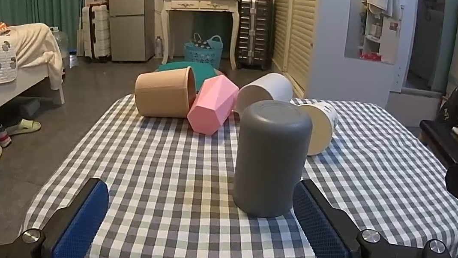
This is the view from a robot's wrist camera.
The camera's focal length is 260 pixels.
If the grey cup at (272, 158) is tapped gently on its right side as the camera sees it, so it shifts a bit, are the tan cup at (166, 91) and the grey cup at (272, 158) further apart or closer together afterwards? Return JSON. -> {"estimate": "closer together"}
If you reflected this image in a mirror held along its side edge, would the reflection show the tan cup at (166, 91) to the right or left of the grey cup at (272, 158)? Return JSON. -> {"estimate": "right"}
